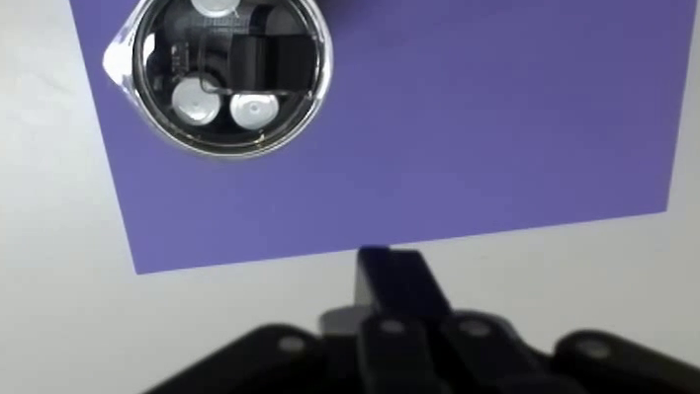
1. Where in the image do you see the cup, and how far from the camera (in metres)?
(230, 59), 0.30 meters
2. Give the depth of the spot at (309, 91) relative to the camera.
about 0.31 meters
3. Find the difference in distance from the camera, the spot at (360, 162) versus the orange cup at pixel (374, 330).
not in frame
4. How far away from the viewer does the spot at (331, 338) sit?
about 0.13 meters
